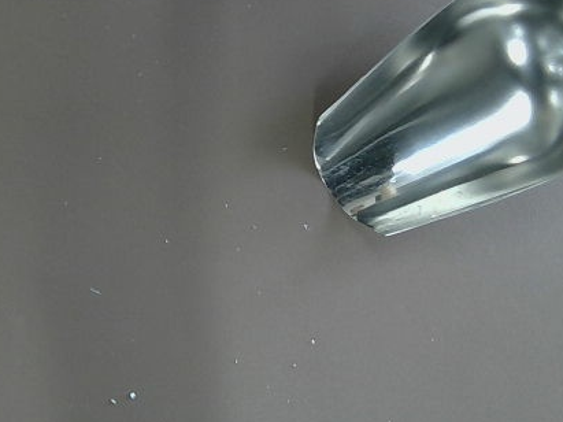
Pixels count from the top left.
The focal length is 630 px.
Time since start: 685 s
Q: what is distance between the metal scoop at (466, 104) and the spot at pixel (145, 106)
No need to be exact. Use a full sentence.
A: As the crow flies, the metal scoop at (466, 104) to the spot at pixel (145, 106) is 165 millimeters.
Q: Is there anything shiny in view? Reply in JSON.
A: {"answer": "yes"}
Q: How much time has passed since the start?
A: 685 seconds have passed since the start.
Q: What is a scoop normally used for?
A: It is used for picking up and moving loose material such as grains or powder.
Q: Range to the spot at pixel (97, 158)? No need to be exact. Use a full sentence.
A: From the viewpoint of this photo, the spot at pixel (97, 158) is 338 millimeters away.
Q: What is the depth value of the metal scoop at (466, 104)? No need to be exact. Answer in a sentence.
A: The distance from the camera to the metal scoop at (466, 104) comes out to 310 millimeters.
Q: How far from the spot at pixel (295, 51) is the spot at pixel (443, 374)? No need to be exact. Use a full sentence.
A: The distance separating the spot at pixel (443, 374) and the spot at pixel (295, 51) is roughly 192 millimeters.
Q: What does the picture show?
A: A shiny metal scoop reaches in from the upper right over a plain grey-brown surface dotted with small pale specks.
